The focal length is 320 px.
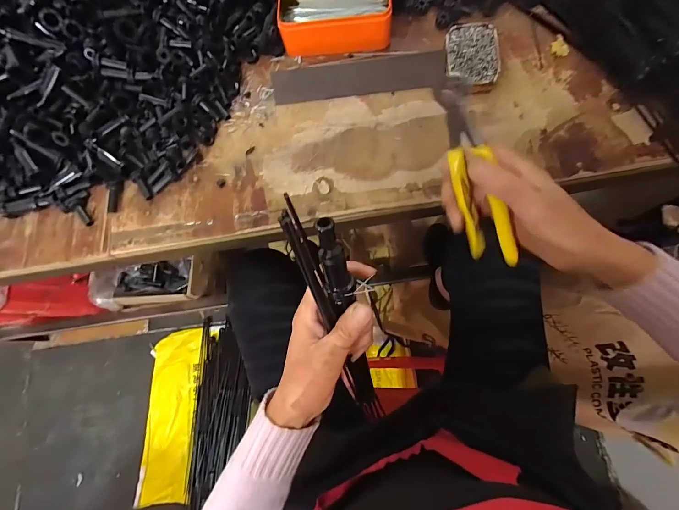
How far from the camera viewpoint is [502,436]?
40.0 cm

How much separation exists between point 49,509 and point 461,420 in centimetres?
135.1

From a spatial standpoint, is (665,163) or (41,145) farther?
(41,145)

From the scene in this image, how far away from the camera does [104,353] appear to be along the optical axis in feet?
3.644

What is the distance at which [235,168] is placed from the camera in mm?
415

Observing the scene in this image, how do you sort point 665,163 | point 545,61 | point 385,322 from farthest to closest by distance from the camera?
point 385,322 → point 545,61 → point 665,163

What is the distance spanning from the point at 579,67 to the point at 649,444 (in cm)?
59.1

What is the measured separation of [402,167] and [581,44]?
0.264m

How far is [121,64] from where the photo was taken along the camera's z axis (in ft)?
1.365

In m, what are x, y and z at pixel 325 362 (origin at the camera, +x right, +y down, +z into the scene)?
(-0.011, 0.085, 0.258)

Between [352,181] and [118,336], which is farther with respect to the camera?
[118,336]

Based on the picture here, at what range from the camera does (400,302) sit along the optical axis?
38.79 inches

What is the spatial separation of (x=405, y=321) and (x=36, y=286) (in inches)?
36.57

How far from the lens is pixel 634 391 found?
569mm

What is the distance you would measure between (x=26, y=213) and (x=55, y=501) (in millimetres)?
1128

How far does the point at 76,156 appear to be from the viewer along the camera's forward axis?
43.0 centimetres

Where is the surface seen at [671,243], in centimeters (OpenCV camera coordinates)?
(55.1, -1.9, 54.0)

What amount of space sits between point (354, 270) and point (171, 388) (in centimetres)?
105.7

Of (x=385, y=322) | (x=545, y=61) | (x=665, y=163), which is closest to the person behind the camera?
(x=665, y=163)

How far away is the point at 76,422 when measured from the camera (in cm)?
109.0

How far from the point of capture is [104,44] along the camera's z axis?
0.417m

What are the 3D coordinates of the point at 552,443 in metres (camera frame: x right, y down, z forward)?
(0.260, 0.229, 0.396)

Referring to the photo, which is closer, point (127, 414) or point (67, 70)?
point (67, 70)
